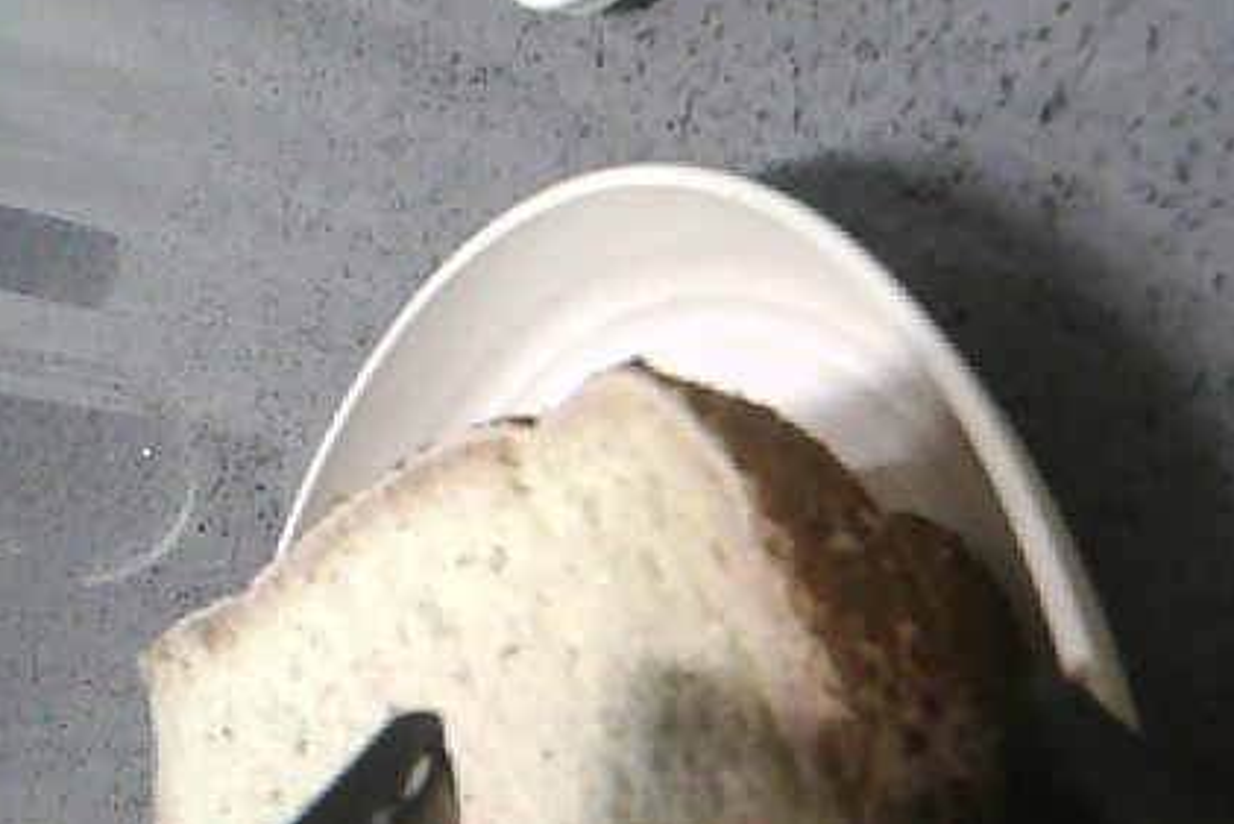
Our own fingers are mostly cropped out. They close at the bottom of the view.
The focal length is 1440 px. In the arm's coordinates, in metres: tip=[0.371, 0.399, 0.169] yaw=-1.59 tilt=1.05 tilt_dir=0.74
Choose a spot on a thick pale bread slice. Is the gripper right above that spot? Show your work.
Thick pale bread slice: at (713, 678)
Going straight down, the gripper lands at: (754, 805)
Offset right in the image ≈ -0.004 m
Offset up in the image ≈ 0.011 m
Image right, in the arm's axes = (cos(yaw), sin(yaw)) = (cos(-1.59), sin(-1.59)) = (-0.019, -1.000)
Image up, in the arm's axes = (-sin(yaw), cos(yaw)) = (1.000, -0.019)
Move = offset right · image right + offset up · image up = -0.004 · (-0.019, -1.000) + 0.011 · (1.000, -0.019) = (0.011, 0.004) m
Target = tip + move = (0.371, 0.399) + (0.011, 0.004) = (0.382, 0.403) m
Distance to move = √(0.011² + 0.004²) = 0.012 m
Lined up (within 0.02 m)? 0.012 < 0.02, so yes
